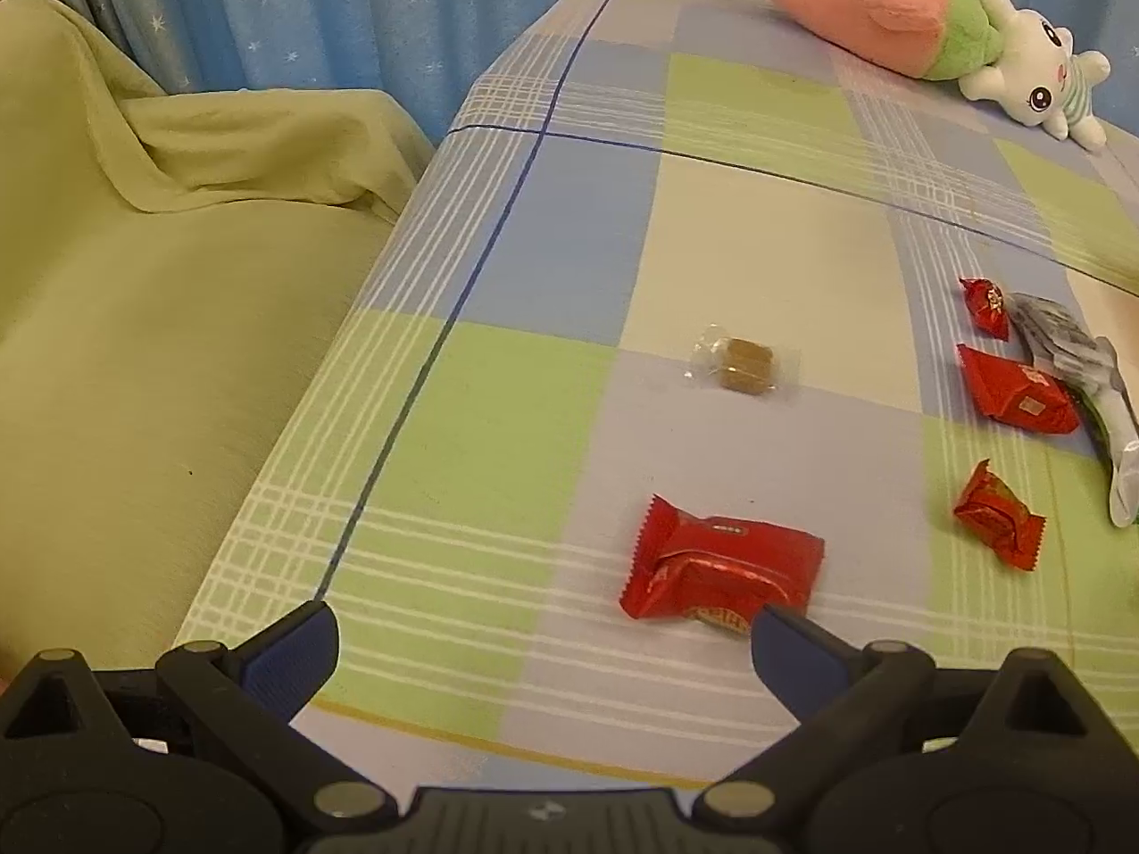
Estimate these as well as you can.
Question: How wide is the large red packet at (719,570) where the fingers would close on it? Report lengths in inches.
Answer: The large red packet at (719,570): about 1.4 in.

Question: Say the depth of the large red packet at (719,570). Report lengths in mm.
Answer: Around 203 mm.

